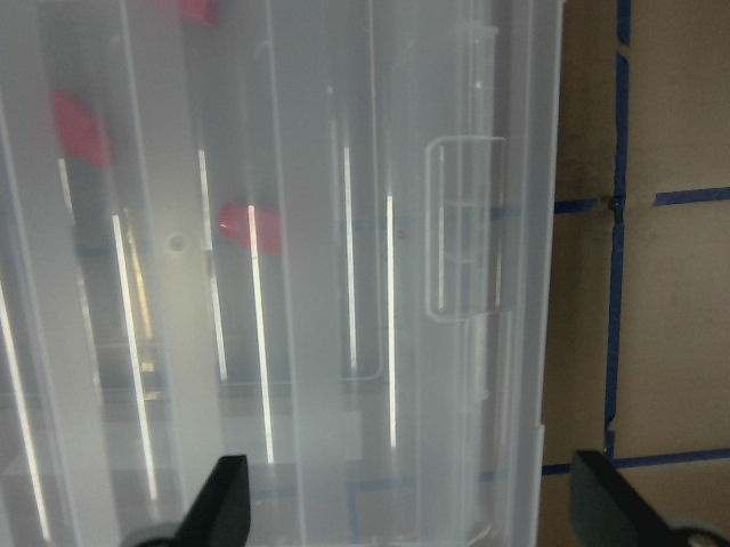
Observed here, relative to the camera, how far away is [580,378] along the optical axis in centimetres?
45.8

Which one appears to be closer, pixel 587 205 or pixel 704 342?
pixel 587 205

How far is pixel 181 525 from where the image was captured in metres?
0.112

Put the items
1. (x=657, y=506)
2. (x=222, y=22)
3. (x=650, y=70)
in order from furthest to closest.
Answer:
(x=657, y=506) → (x=650, y=70) → (x=222, y=22)

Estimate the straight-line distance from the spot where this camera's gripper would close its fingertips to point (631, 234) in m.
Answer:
0.347

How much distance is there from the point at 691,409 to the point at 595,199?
0.704 ft

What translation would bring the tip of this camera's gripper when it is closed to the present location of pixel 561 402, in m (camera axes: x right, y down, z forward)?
(0.156, 0.057, 0.303)

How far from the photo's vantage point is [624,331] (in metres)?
0.448

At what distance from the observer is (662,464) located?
0.481m

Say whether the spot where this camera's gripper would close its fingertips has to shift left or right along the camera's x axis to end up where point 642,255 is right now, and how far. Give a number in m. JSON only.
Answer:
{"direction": "right", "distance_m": 0.212}

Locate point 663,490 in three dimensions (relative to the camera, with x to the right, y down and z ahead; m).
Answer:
(0.271, 0.206, 0.488)

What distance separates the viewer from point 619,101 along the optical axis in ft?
1.325

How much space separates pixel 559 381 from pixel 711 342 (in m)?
0.134

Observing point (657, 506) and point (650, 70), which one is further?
point (657, 506)

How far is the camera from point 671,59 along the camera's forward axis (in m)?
0.397

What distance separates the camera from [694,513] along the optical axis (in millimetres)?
495

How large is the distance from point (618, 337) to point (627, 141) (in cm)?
16.3

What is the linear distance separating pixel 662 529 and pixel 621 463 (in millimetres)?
424

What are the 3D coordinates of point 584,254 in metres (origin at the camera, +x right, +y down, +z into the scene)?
(0.174, -0.013, 0.432)

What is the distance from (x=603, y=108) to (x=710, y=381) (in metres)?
0.258

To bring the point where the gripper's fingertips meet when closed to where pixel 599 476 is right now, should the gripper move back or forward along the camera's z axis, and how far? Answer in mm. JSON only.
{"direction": "back", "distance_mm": 32}

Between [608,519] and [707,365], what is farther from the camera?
[707,365]

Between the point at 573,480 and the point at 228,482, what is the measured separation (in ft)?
0.301

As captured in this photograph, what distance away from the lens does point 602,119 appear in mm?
407

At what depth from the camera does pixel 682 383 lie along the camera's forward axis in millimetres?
462

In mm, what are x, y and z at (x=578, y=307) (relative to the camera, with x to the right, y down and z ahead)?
(174, 31, 442)

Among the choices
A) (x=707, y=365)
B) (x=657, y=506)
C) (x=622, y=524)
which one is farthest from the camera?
(x=657, y=506)
